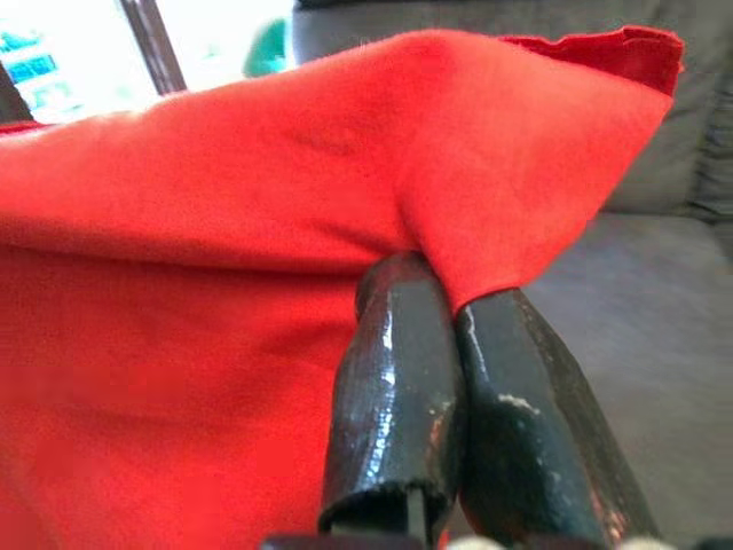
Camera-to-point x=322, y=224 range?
Approximately 9 centimetres
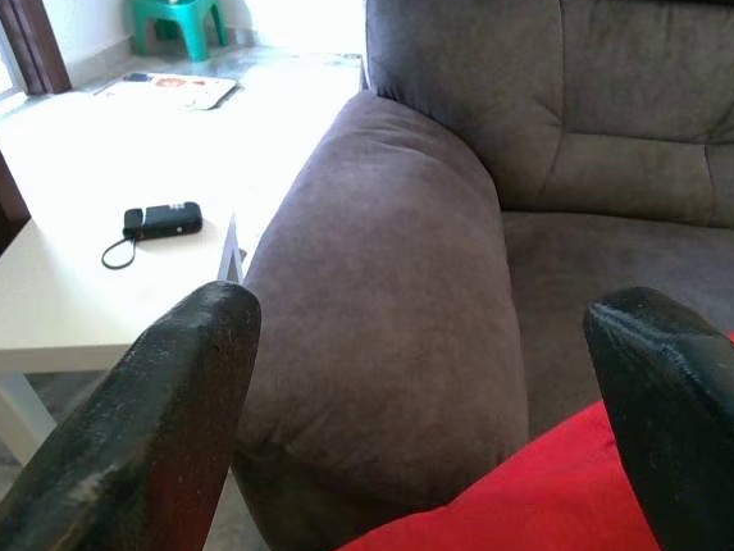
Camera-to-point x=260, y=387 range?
Approximately 37 centimetres
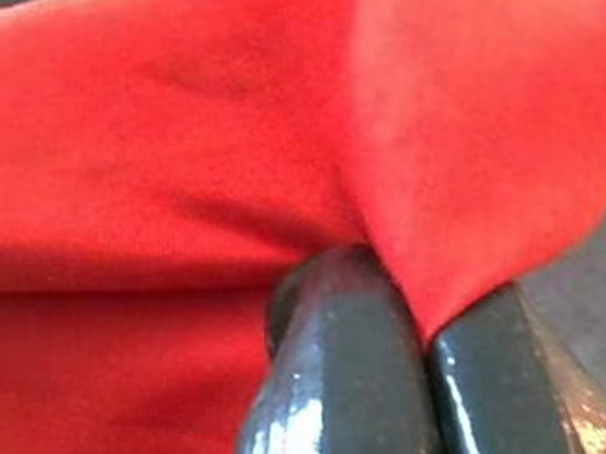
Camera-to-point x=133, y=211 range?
Approximately 10 centimetres
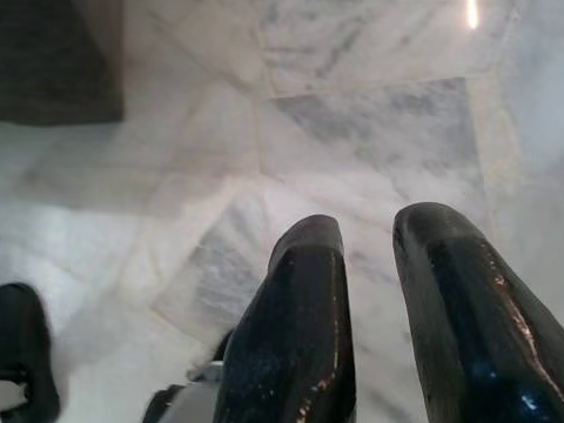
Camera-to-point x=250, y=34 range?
Approximately 68 centimetres
